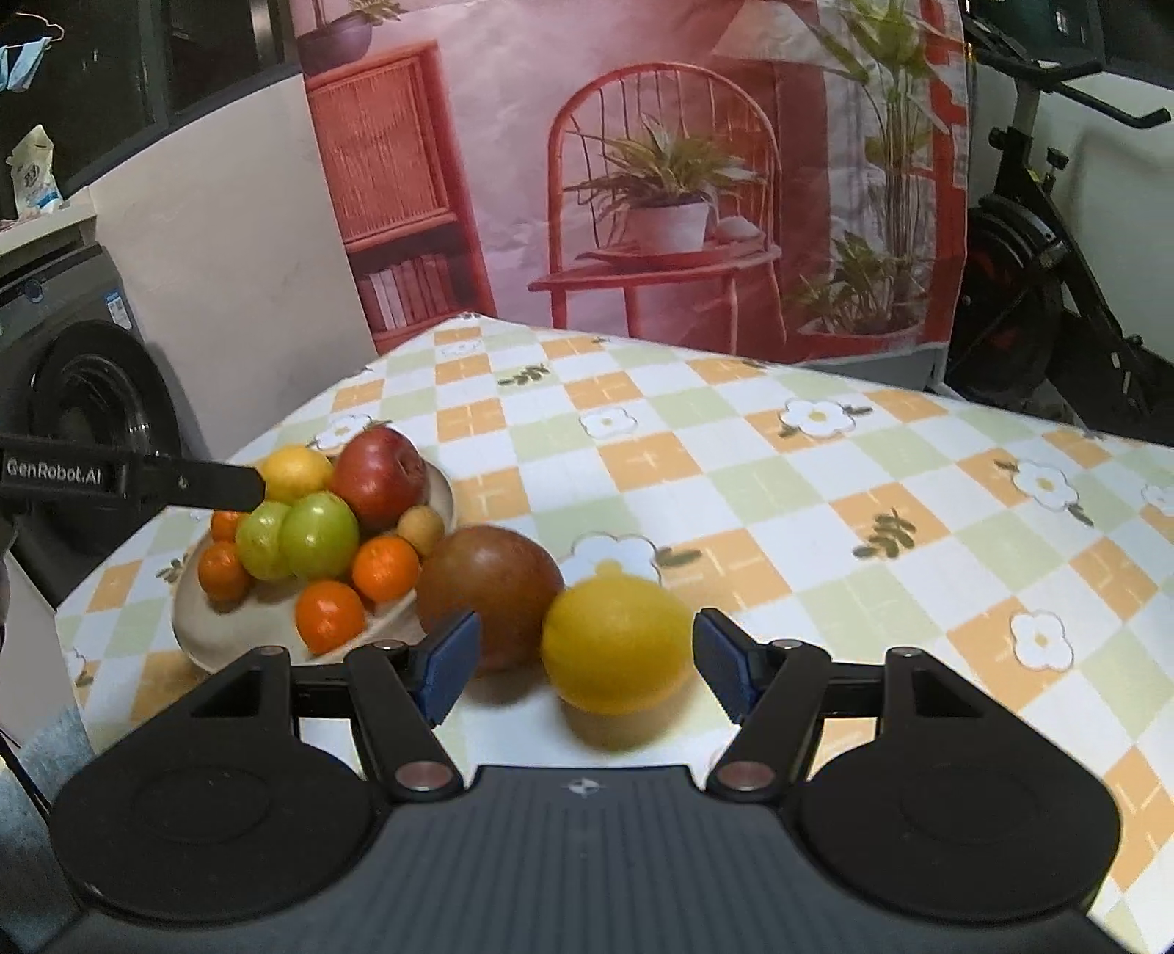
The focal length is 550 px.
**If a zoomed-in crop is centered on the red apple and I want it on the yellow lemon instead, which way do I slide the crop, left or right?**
Right

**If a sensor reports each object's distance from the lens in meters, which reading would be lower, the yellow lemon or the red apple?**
The yellow lemon

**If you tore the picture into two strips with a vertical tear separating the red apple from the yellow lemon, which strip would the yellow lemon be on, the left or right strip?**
Right

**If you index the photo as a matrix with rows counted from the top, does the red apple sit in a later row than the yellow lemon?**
No

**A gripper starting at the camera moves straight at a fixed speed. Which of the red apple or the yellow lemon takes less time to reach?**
The yellow lemon

